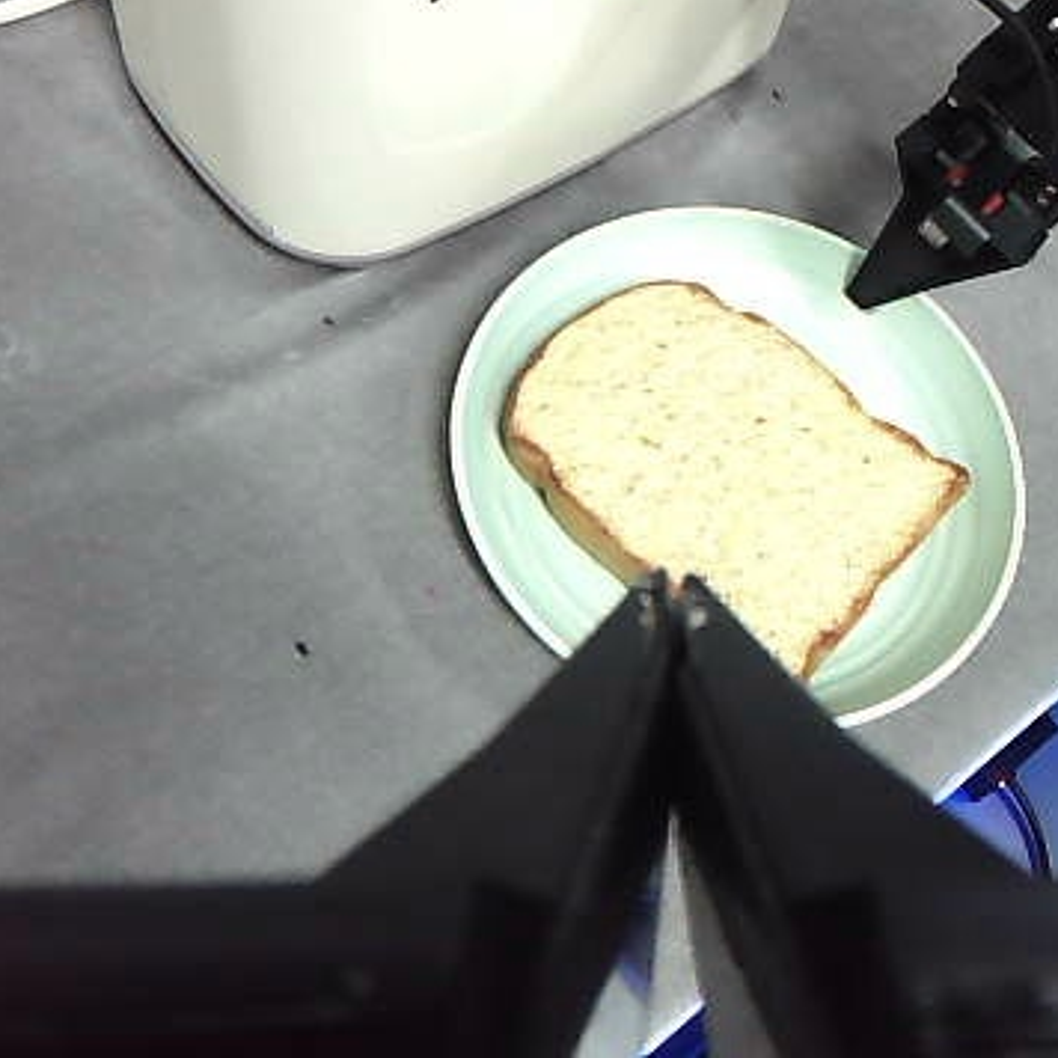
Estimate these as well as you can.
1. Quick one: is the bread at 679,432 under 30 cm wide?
Yes.
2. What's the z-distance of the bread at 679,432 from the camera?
Around 46.4 cm.
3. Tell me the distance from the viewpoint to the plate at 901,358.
Around 50.7 cm.
